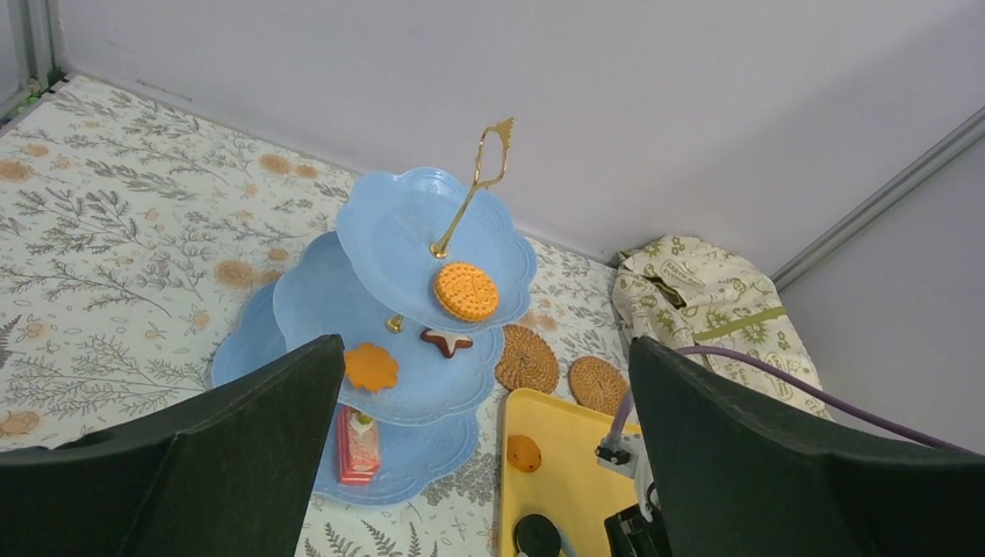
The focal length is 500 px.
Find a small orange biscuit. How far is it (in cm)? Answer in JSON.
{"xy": [466, 290], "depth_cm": 35.0}
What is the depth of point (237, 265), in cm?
52.7
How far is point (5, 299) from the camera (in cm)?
40.3
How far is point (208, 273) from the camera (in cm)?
50.6
